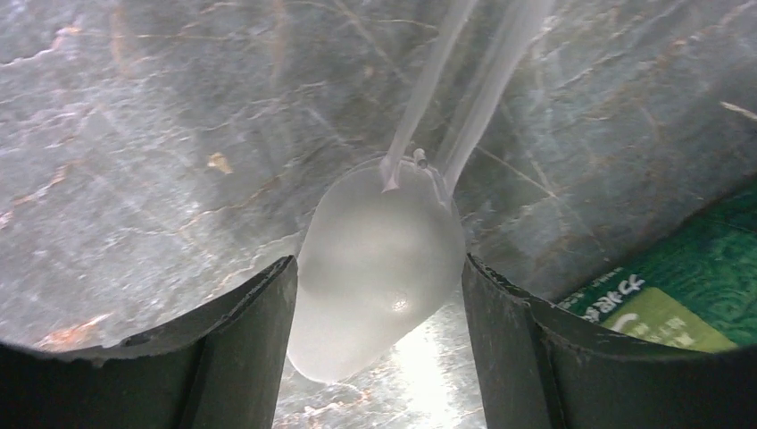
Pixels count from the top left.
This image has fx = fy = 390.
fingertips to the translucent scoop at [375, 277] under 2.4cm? yes
